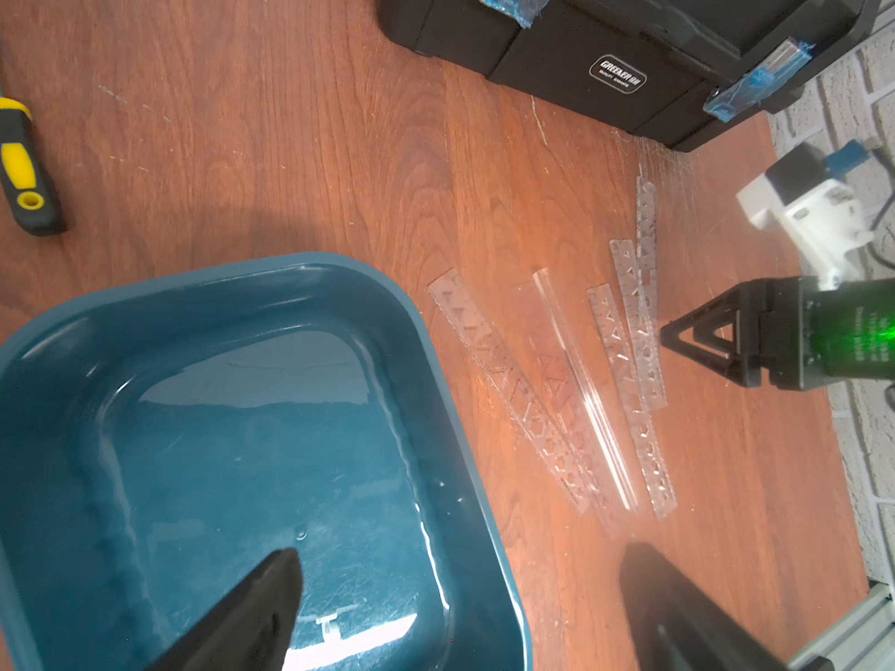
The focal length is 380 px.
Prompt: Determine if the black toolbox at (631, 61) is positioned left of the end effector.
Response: No

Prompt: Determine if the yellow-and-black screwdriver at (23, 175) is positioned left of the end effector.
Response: Yes

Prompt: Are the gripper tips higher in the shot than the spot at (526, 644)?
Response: Yes

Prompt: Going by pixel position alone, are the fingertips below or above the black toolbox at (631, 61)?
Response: Below

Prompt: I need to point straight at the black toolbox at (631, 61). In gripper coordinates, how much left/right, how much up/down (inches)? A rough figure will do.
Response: 5 inches right and 6 inches up

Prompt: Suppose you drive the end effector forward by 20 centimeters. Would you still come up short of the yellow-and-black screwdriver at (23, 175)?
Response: No

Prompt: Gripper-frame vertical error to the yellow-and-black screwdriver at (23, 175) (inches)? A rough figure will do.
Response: 3 inches up

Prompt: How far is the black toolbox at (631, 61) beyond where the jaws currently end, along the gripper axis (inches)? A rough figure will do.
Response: ~12 inches

